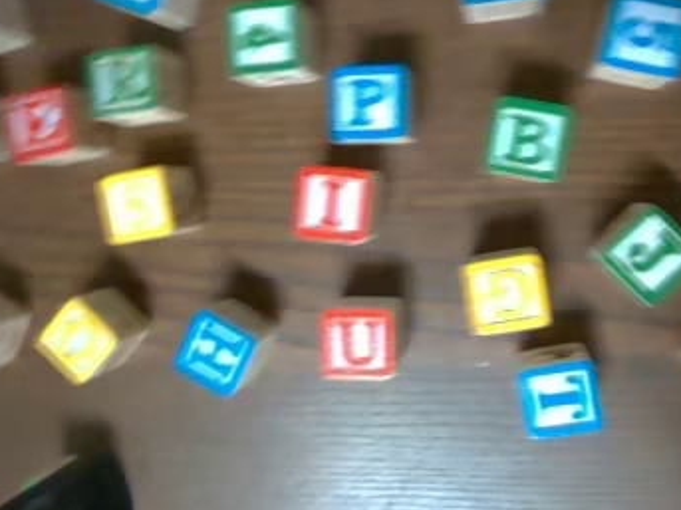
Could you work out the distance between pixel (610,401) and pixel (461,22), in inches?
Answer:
Around 7.2 inches.
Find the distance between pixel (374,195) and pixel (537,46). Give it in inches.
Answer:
Around 3.8 inches.
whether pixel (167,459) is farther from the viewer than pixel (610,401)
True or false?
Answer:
True.
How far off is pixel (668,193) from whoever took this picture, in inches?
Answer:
Around 10.5 inches.
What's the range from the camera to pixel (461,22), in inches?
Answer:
Around 11.0 inches.
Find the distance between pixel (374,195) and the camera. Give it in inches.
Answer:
Around 10.9 inches.
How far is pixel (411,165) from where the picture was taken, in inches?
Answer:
Around 11.5 inches.
